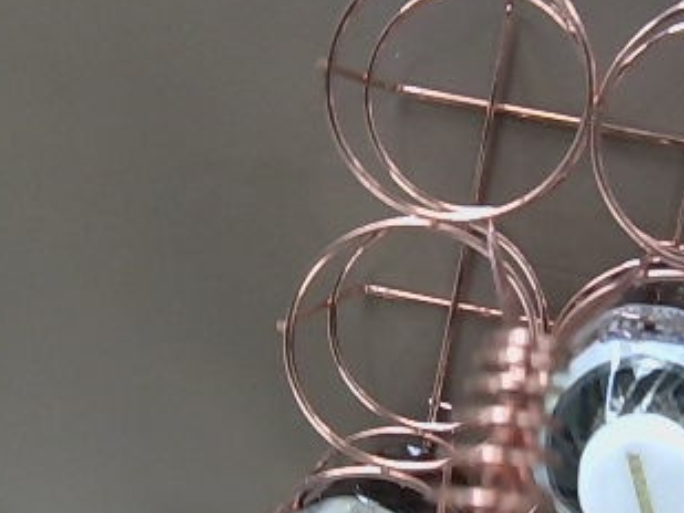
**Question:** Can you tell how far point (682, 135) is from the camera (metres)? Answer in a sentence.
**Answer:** The z-distance from the camera to point (682, 135) is 0.415 metres.

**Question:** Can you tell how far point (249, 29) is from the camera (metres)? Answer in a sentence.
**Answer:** The z-distance from the camera to point (249, 29) is 0.453 metres.

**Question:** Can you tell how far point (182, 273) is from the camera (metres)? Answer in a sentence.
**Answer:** The z-distance from the camera to point (182, 273) is 0.470 metres.

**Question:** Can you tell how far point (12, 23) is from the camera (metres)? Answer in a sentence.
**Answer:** The z-distance from the camera to point (12, 23) is 0.477 metres.

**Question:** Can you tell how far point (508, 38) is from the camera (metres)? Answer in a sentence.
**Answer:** The z-distance from the camera to point (508, 38) is 0.428 metres.

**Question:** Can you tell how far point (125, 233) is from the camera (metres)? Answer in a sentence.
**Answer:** The z-distance from the camera to point (125, 233) is 0.475 metres.

